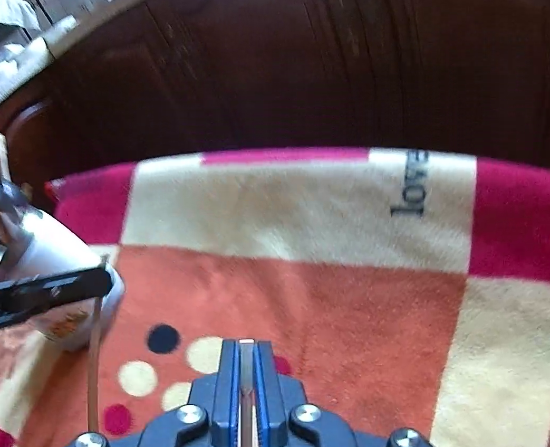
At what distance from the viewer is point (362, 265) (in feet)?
0.74

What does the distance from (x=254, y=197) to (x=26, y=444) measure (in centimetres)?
33.9

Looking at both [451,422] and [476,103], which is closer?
[451,422]

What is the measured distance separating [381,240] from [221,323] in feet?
0.45

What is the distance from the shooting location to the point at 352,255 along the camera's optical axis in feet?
0.76

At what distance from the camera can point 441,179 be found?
21.3cm

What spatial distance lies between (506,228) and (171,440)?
0.23m

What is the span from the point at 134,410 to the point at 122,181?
0.860ft

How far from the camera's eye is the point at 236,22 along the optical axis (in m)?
0.54

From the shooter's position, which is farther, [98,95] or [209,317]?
[98,95]

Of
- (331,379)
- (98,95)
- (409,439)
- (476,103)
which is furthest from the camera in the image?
(98,95)

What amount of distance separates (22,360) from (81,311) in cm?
14.9

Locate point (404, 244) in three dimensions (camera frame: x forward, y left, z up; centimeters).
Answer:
(21.6, -9.2, -1.3)

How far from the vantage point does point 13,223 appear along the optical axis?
0.20 metres

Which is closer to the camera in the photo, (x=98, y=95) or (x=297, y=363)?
(x=297, y=363)

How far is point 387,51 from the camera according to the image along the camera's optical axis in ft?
1.60

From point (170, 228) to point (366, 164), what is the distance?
19.6cm

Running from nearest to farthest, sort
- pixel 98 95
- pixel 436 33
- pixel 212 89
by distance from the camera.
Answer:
pixel 436 33
pixel 212 89
pixel 98 95

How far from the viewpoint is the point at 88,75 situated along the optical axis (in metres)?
0.73

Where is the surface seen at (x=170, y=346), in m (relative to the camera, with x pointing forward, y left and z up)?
(0.240, 0.085, -0.100)

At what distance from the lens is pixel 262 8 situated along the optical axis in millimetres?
501

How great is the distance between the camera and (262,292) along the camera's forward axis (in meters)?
0.25

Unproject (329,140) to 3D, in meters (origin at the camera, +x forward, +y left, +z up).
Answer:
(0.681, -0.121, 0.182)
